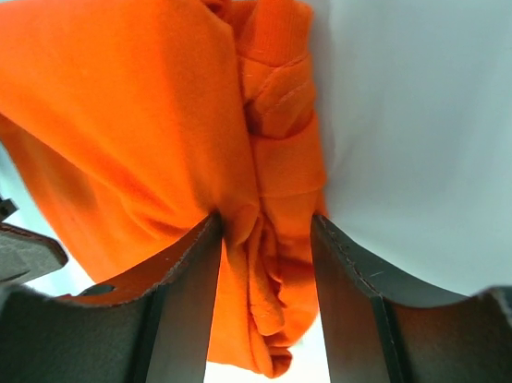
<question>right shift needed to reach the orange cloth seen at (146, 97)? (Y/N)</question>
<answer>N</answer>
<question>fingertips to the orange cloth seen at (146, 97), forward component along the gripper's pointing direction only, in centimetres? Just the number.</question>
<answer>0.7</answer>
